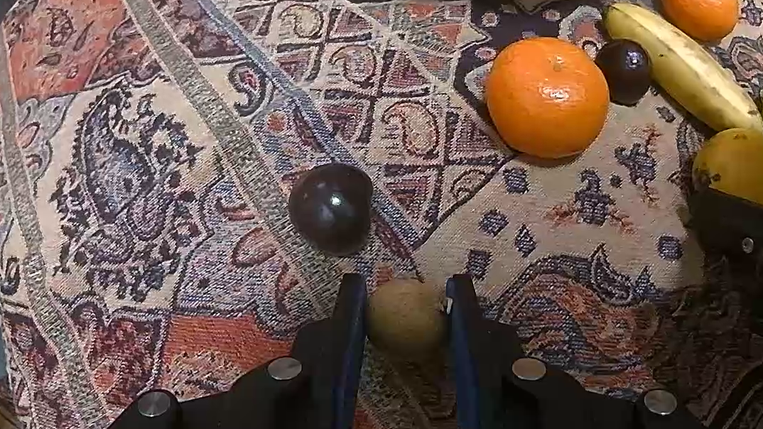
Would the dark purple round fruit at pixel (329, 202) go between two walls 50 millimeters apart? Yep.
i need the depth for the patterned cloth 189 millimeters.
Out of the small brownish-green round fruit at pixel (404, 307) and the dark purple round fruit at pixel (329, 202), which is closer in? The small brownish-green round fruit.
